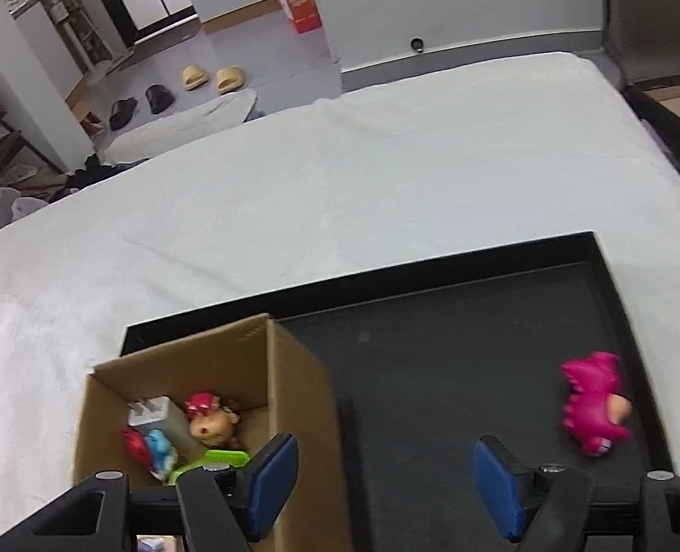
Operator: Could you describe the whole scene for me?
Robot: A black tray sits on a white cloth, holding an open cardboard box with small colourful items inside and a bright pink toy off to the right. Two dark grippers with blue pads reach in from the bottom edge. Behind the cloth, the floor of a room is visible with some footwear on it.
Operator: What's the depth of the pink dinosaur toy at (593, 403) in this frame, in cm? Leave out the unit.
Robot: 25.4
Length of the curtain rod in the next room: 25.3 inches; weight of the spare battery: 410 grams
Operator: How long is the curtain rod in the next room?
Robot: 25.3 inches
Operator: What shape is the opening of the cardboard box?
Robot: The opening of the cardboard box is rectangular.
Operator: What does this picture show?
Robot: It shows a pair of grippers over a black tray that holds an open cardboard box of small items and a separate pink toy.
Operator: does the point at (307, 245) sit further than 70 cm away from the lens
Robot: No
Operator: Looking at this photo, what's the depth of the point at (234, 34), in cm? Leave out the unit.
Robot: 227.0
